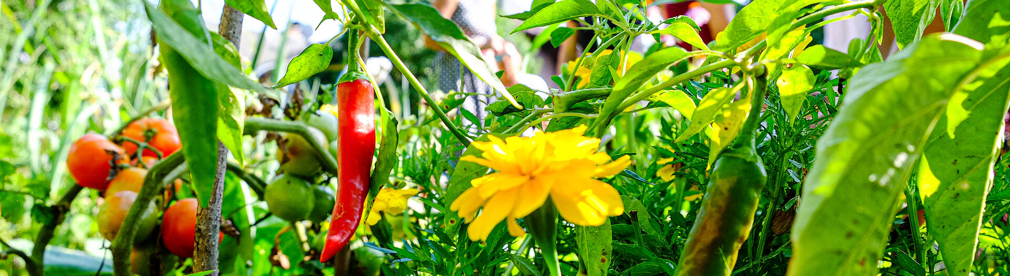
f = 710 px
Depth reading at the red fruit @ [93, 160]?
The depth at the red fruit @ [93, 160] is 57.2 cm.
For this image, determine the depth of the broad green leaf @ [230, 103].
Looking through the camera, the broad green leaf @ [230, 103] is about 31.4 cm away.
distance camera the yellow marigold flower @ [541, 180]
The camera is separated from the yellow marigold flower @ [541, 180] by 27.2 cm.
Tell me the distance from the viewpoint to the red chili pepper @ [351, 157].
The distance between the lens and the red chili pepper @ [351, 157] is 34.6 cm.
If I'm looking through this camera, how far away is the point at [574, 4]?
The point at [574, 4] appears at a camera distance of 31.9 cm.
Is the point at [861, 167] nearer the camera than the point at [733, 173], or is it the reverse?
In the comparison between the point at [861, 167] and the point at [733, 173], the closer to the camera is the point at [861, 167].
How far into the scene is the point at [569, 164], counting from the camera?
The range from the camera to the point at [569, 164] is 27.0 cm.
